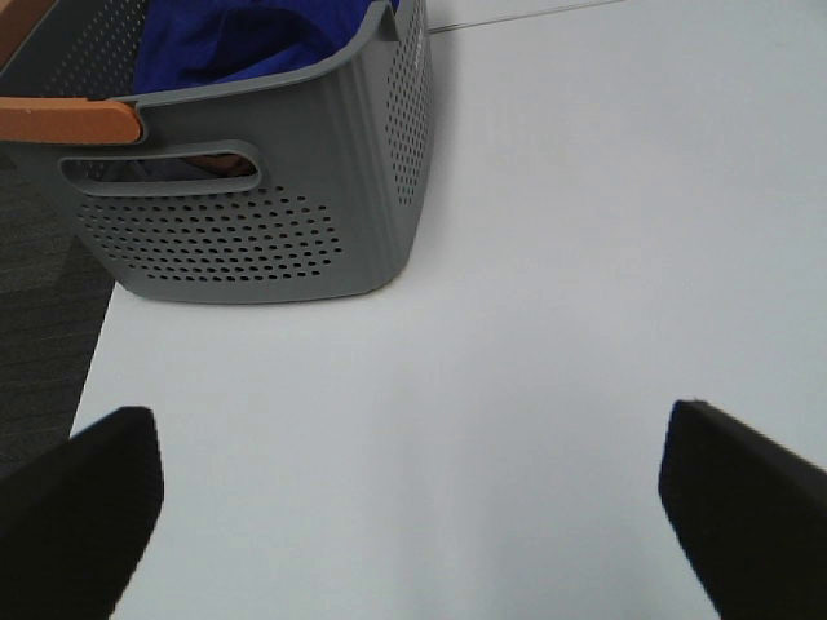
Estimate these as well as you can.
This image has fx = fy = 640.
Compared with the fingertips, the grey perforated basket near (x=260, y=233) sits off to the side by 9.2 cm to the left.
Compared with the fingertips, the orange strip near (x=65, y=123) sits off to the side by 17.6 cm to the left.
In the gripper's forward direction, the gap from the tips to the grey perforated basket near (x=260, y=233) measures 29.0 cm.
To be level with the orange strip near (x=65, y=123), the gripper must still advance 24.3 cm.
